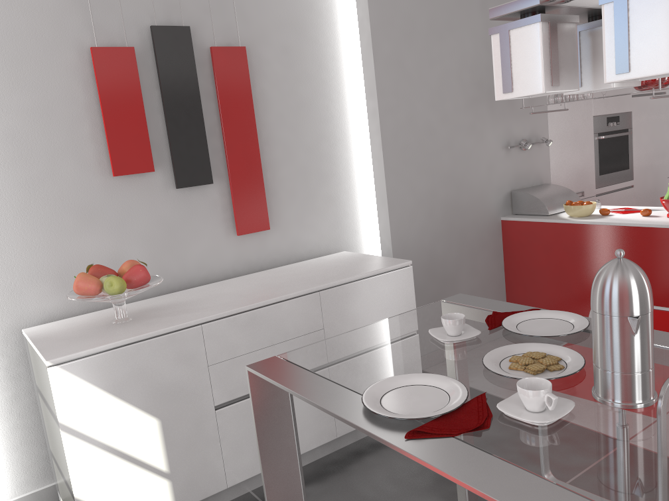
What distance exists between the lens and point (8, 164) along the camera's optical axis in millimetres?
2610

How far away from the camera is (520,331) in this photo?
1.53 m

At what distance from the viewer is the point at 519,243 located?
4152 millimetres

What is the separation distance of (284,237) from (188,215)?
60cm

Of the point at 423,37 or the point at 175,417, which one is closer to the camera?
the point at 175,417

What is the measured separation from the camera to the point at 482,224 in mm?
4130

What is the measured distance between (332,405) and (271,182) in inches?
90.4

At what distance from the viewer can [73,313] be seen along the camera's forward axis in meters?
2.82

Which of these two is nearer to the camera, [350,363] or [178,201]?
[350,363]

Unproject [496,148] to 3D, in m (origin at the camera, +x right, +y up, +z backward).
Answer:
(1.14, 0.72, -4.15)

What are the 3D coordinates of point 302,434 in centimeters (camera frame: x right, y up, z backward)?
(-15, -88, -281)

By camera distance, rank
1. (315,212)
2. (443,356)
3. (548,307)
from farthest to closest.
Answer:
(548,307)
(315,212)
(443,356)

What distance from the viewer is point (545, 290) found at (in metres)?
4.05

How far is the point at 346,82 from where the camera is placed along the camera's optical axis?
11.9 ft

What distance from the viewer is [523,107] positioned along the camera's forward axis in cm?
399

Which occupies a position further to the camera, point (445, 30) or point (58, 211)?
point (445, 30)

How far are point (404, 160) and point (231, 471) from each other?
2.07 meters

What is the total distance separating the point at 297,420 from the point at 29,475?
128cm

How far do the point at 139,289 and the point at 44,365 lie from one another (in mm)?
463

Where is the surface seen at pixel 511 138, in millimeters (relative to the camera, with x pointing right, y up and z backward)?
(1272, 809, -4236)

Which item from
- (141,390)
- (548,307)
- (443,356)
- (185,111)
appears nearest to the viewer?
(443,356)

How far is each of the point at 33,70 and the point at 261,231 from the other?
1.38 meters

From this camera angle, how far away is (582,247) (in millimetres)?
3755
